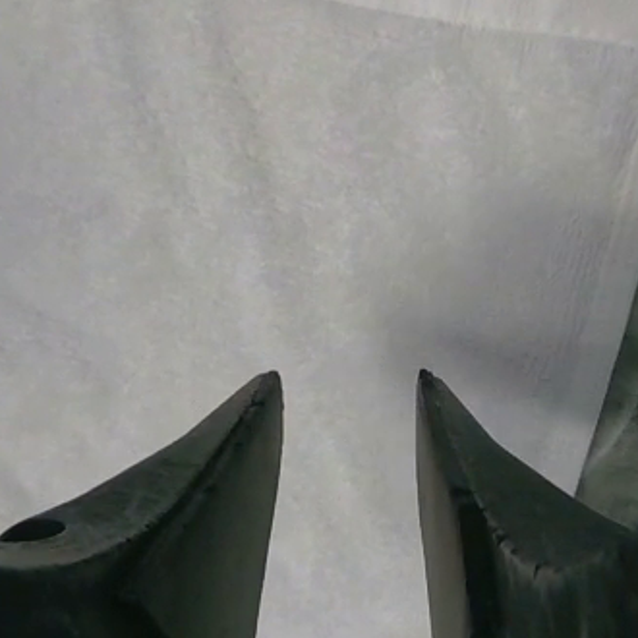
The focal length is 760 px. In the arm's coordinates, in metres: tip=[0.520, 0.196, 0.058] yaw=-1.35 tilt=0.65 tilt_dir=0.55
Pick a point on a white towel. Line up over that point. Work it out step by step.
White towel: at (107, 147)
Spot straight below the gripper: (387, 337)
Error right in the image ~ -0.070 m
Error up in the image ~ 0.043 m
Image right, in the arm's axes = (cos(yaw), sin(yaw)) = (cos(-1.35), sin(-1.35)) = (0.219, -0.976)
Image up, in the arm's axes = (-sin(yaw), cos(yaw)) = (0.976, 0.219)
Move = error right * image right + error up * image up = -0.070 * (0.219, -0.976) + 0.043 * (0.976, 0.219) = (0.027, 0.078) m
Goal = tip + move = (0.520, 0.196) + (0.027, 0.078) = (0.547, 0.274) m
Length of the move = sqrt(0.027**2 + 0.078**2) = 0.083 m
Already lined up (within 0.02 m)? 0.083 >= 0.02, so no
